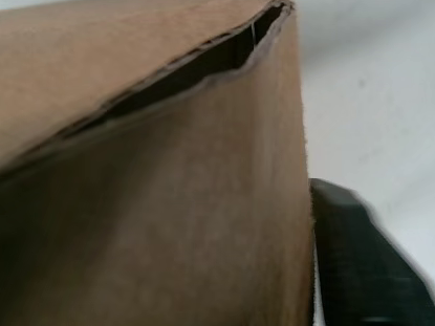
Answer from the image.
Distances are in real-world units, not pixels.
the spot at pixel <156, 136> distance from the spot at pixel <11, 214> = 2.4 cm
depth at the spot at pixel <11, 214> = 6.3 cm
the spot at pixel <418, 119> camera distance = 14.9 cm
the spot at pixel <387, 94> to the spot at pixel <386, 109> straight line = 0.5 cm
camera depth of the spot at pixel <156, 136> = 6.6 cm
